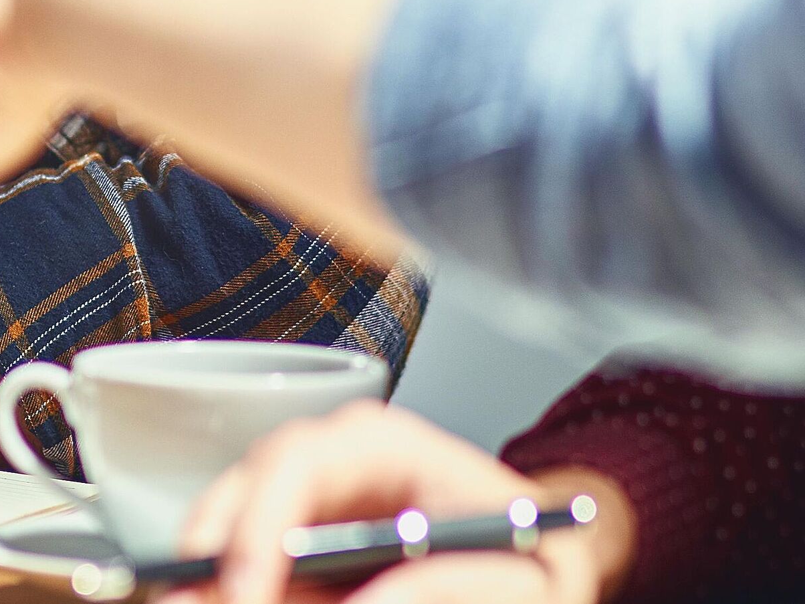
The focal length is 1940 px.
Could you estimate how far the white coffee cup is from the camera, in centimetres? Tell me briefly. Estimated at 55.8 cm.
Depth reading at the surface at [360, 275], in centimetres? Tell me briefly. That's 93.4 cm.
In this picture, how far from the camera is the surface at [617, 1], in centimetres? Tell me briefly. It's roughly 41.0 cm from the lens.
